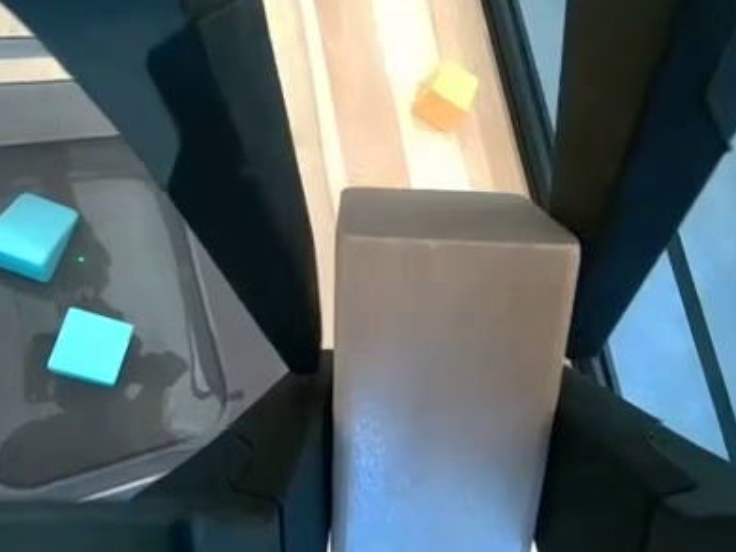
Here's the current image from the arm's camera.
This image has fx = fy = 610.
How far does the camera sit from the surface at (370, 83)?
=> That's 429 millimetres.
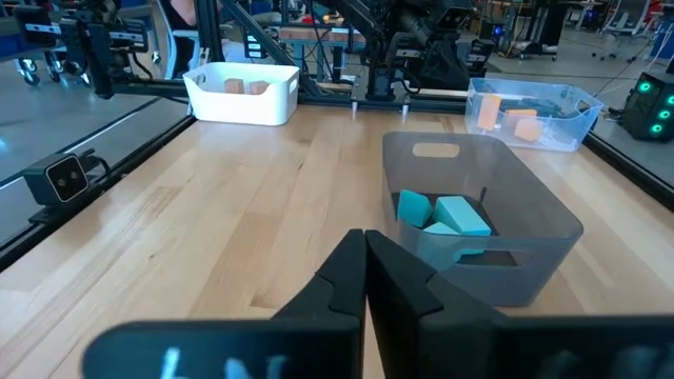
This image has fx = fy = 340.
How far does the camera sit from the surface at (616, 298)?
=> That's 305 millimetres.
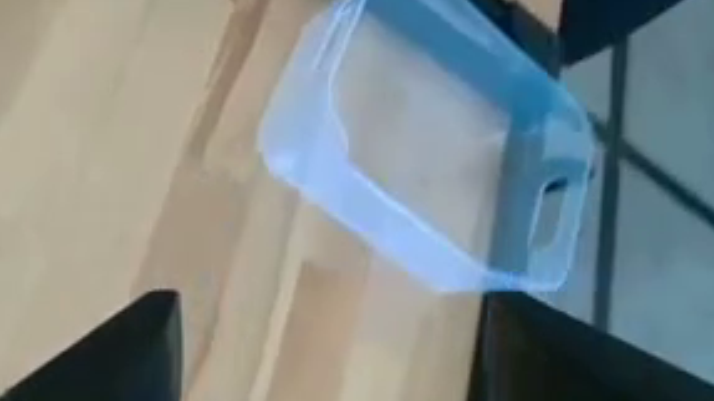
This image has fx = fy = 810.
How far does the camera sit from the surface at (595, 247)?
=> That's 2186 millimetres.
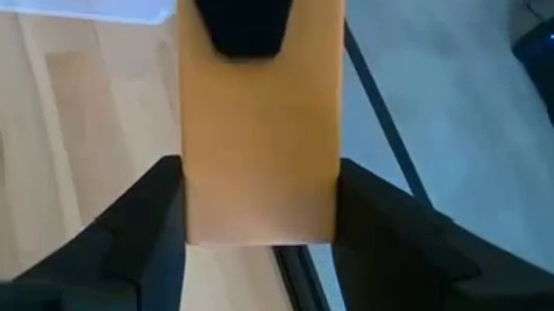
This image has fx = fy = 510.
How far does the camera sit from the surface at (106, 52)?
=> That's 400 millimetres.
